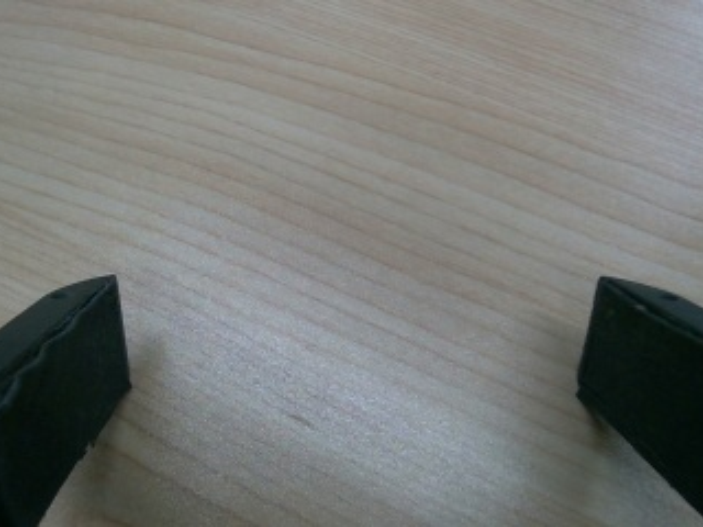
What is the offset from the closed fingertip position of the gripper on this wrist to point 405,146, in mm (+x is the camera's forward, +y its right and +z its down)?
(12, 14, -37)

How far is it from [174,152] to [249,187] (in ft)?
0.075

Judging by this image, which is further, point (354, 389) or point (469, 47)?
point (469, 47)

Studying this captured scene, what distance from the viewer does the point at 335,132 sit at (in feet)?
0.411

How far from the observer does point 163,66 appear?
0.132m

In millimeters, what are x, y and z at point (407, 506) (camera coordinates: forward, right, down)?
(87, 10, 44)

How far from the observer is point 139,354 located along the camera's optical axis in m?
0.095

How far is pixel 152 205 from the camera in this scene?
0.111m

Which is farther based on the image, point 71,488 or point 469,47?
point 469,47

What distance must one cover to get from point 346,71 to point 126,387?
10.1cm

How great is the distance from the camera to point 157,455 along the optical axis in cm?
8.7

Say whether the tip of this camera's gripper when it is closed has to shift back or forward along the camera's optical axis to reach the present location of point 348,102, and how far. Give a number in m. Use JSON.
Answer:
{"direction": "forward", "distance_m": 0.018}

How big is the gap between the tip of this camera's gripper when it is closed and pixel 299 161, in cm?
3.5

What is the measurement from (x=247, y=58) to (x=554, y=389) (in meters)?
0.116

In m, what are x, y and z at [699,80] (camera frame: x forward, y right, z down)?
(0.143, 0.098, -0.052)

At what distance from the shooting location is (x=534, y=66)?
0.141 meters

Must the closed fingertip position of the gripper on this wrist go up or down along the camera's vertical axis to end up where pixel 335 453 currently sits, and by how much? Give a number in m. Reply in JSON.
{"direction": "down", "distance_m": 0.029}

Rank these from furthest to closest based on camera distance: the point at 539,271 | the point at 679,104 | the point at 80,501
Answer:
the point at 679,104 > the point at 539,271 > the point at 80,501

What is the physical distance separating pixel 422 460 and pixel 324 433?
0.062ft

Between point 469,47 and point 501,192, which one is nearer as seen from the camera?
point 501,192

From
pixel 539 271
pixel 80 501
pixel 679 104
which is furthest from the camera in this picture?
pixel 679 104

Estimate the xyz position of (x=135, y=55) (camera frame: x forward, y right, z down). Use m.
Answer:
(0.134, -0.063, -0.061)

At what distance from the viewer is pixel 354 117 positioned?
0.128 metres

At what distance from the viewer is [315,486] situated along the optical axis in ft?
0.284

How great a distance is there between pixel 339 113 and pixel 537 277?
2.56 inches

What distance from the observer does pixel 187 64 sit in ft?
0.438
